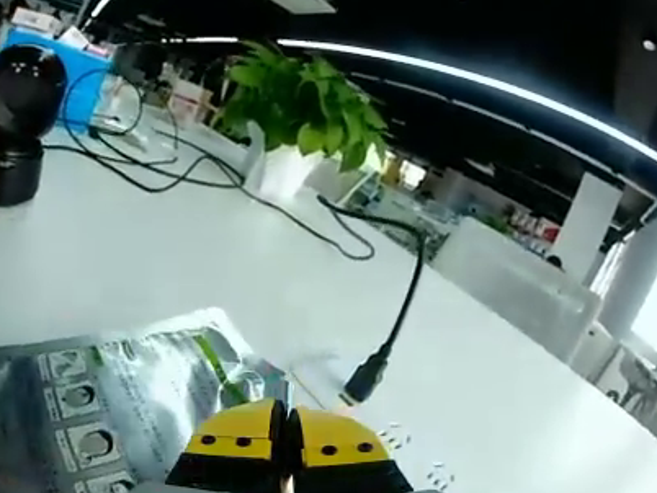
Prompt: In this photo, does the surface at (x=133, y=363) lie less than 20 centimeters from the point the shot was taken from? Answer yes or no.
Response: Yes

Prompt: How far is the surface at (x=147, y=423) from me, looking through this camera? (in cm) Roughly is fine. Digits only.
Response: 12

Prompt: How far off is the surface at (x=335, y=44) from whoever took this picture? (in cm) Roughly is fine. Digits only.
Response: 433

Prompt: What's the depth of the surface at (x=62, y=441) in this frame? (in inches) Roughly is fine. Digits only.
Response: 4

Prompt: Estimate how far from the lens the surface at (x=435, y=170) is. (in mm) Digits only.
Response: 5327

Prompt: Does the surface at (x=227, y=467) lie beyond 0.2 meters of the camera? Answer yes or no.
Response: No

